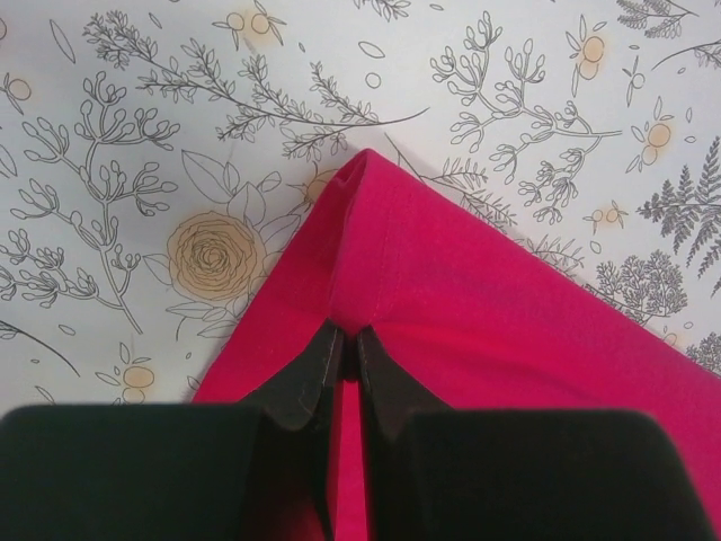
What's the camera's distance to pixel (714, 292)? (in m)
Answer:
about 0.254 metres
Which is more close to camera, pixel (309, 177) or pixel (702, 118)?
Answer:
pixel (309, 177)
Camera-to-pixel (581, 221) range? (in m)
Answer:
about 0.220 metres
